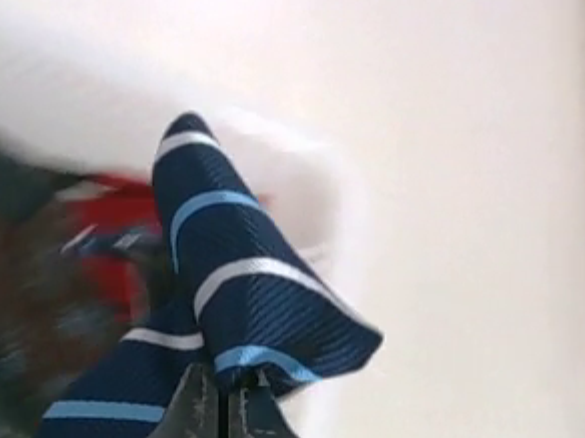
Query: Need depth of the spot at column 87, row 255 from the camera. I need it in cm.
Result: Approx. 40.4 centimetres
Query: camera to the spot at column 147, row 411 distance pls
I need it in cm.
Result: Approx. 14.8 centimetres
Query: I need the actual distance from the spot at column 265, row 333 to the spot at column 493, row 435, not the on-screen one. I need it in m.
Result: Approx. 0.405 metres
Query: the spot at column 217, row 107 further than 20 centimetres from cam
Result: Yep
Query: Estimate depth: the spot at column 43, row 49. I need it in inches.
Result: Approx. 15.0 inches
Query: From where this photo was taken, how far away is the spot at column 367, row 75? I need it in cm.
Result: Approx. 56.6 centimetres
